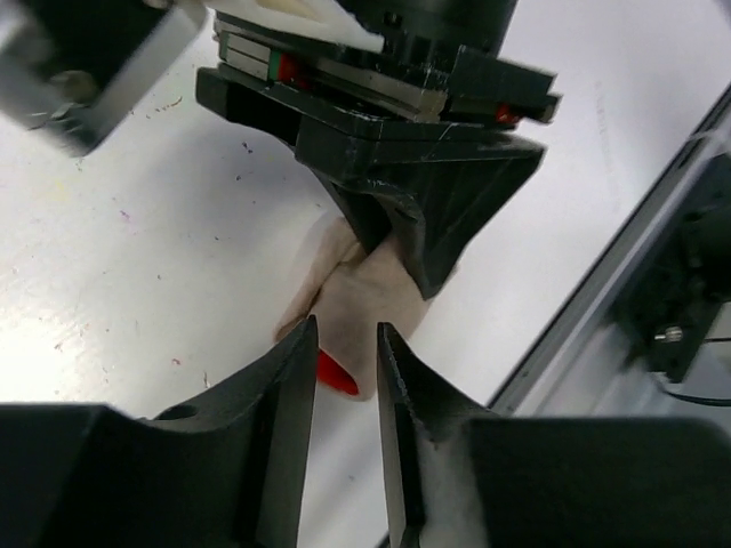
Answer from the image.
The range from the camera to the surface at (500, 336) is 0.252 m.
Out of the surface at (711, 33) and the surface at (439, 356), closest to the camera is the surface at (439, 356).
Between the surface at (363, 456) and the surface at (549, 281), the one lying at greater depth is the surface at (549, 281).
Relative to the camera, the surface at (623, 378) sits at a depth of 0.282 m.
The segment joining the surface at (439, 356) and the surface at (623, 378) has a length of 0.136 m.
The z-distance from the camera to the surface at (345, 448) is 0.207 m.
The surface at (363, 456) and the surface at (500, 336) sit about 0.102 m from each other.
